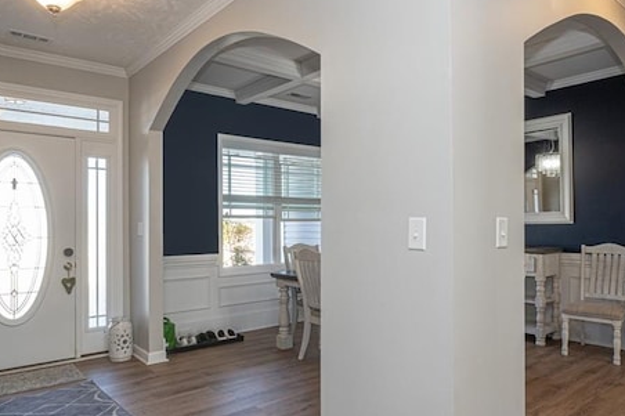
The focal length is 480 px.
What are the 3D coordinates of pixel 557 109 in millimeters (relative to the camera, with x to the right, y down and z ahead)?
(2537, -1011, 4892)

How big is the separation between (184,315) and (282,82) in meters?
2.55

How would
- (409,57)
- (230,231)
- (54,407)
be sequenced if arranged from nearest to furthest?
1. (409,57)
2. (54,407)
3. (230,231)

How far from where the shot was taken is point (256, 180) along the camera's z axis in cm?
574

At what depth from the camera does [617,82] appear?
4.45 m

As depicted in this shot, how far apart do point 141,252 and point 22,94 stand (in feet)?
5.31

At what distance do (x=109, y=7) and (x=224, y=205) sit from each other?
2.47 meters

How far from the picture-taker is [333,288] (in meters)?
2.26

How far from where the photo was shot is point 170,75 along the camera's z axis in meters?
3.91

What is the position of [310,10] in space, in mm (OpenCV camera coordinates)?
(-5, -977, 2453)

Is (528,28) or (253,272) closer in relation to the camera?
(528,28)

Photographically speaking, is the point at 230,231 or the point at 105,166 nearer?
the point at 105,166

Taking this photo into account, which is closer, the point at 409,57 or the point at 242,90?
the point at 409,57

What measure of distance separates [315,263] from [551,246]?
8.53 feet

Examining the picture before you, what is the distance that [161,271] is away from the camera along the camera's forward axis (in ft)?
14.1

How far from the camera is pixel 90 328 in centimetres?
447

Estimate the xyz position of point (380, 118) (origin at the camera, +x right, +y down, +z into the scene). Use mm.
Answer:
(291, -377, 2045)

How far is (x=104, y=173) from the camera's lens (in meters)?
4.61

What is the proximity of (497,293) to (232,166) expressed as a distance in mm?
4044

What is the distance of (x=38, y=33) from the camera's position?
3911 mm

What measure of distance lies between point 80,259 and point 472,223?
147 inches

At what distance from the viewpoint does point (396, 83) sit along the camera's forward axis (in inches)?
78.1

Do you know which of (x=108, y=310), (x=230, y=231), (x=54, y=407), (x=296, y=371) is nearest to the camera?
(x=54, y=407)
